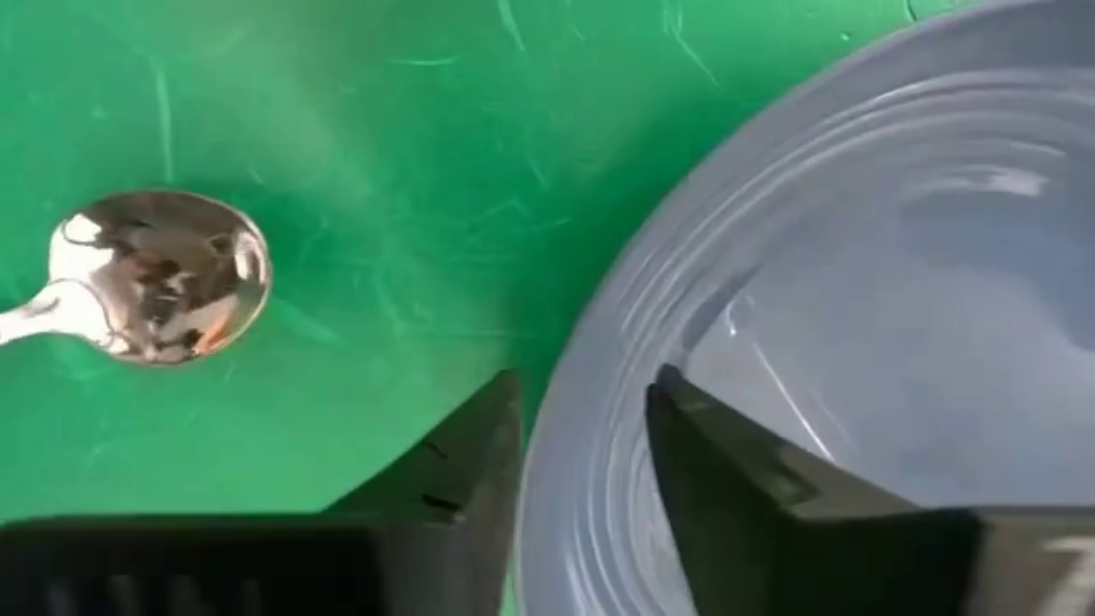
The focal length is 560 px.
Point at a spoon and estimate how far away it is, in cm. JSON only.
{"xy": [158, 288], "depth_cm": 12.5}
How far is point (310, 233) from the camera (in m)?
0.136
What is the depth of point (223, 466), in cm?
14.7
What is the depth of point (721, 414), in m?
0.084
